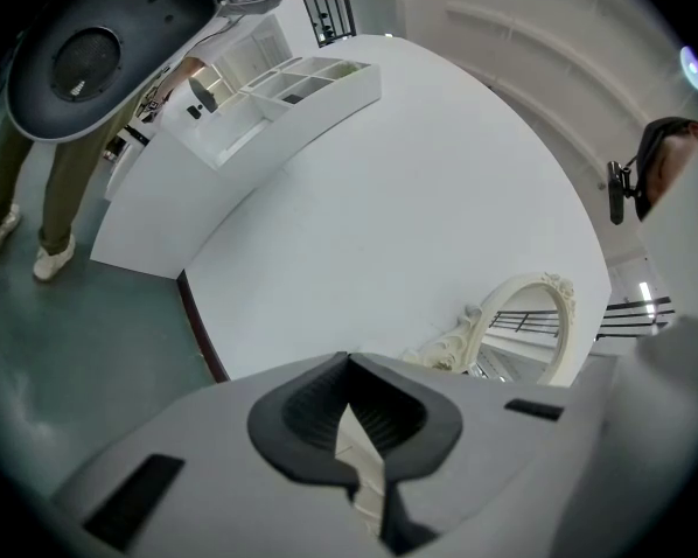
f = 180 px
Which is the far one, the surface at <279, 220> or the surface at <392, 266>?
Answer: The surface at <279, 220>
Checking: how far is the surface at <343, 186> from my camera right now?
Answer: 79.4 centimetres
What is the depth value of the surface at <461, 178>?
Answer: 70.4 centimetres
Next: the surface at <452, 132> or the surface at <290, 111>, which is closer to the camera?
Answer: The surface at <290, 111>
Camera-to-surface at <210, 379> range?
Answer: 72.0 centimetres
